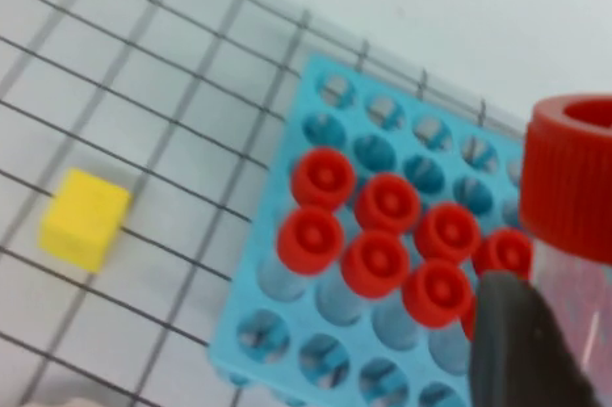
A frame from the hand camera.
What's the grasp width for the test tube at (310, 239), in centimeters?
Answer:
2.5cm
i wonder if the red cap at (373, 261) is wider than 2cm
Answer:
Yep
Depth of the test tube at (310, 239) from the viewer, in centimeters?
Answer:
37.1cm
